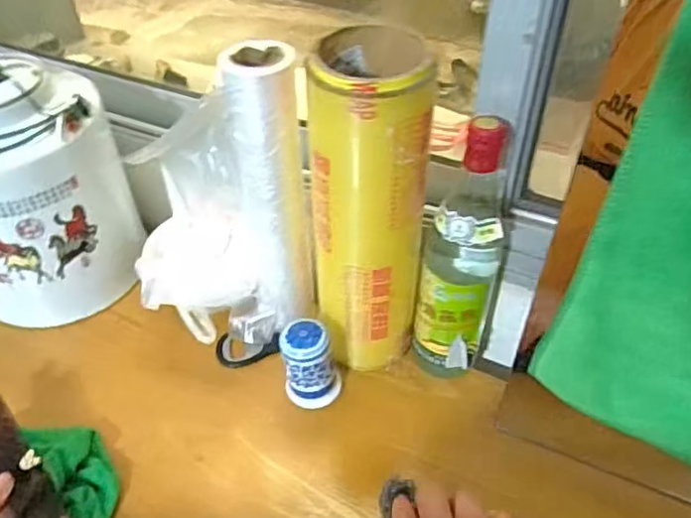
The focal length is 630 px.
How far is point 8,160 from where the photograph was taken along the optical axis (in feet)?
1.749

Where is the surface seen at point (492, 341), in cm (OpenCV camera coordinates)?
(15.1, 8.5, 64.6)

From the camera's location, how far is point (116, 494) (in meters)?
0.527

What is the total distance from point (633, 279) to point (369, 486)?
277 mm

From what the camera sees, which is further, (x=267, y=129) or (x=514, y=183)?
(x=514, y=183)

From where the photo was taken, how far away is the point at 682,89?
0.373m

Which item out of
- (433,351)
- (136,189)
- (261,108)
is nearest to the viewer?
(261,108)

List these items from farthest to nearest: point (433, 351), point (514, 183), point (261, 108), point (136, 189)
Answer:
point (136, 189), point (433, 351), point (514, 183), point (261, 108)

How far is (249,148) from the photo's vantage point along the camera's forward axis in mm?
494

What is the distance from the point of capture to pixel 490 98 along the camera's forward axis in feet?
1.555

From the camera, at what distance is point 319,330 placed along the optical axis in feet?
1.813

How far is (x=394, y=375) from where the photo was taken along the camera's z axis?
610mm

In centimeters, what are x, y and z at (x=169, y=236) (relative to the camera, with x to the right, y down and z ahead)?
(-17.9, -2.3, 63.9)

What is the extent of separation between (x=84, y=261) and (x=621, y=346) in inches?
19.37

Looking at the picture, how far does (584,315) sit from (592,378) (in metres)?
0.059

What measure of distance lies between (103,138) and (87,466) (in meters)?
0.307

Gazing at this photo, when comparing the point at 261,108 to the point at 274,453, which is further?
the point at 274,453

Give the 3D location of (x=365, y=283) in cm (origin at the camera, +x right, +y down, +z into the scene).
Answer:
(1.7, 2.1, 53.4)

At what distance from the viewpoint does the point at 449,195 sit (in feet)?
1.711

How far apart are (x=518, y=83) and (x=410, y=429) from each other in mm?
315

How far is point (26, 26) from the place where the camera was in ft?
2.799

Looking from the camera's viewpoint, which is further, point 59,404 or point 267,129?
point 59,404

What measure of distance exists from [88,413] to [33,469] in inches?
3.47
